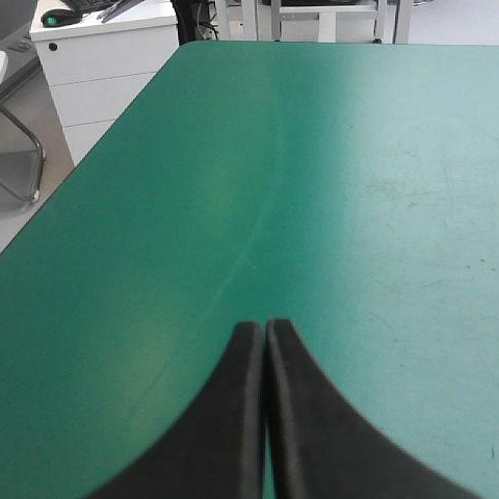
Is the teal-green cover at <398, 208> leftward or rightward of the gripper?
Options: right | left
right

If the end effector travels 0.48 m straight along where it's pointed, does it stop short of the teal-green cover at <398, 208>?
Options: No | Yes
No

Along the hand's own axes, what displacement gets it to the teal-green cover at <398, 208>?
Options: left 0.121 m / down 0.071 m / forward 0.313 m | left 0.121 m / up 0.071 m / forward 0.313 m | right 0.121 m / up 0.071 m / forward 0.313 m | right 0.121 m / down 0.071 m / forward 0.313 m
right 0.121 m / down 0.071 m / forward 0.313 m

